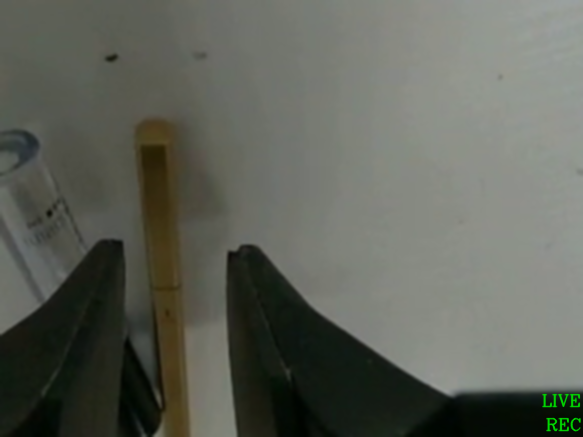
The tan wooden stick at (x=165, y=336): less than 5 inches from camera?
No
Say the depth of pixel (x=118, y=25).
4.9 inches
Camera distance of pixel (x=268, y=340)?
3.8 inches
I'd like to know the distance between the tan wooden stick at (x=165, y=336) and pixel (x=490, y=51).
3.7 inches
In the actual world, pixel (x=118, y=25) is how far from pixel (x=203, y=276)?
2.5 inches
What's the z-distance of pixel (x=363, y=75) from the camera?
5.4 inches
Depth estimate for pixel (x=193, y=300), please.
6.9 inches
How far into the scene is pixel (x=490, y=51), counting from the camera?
5.3 inches
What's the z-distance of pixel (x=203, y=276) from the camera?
6.7 inches
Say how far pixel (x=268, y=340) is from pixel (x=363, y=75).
2.2 inches
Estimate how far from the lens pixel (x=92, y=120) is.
5.4 inches
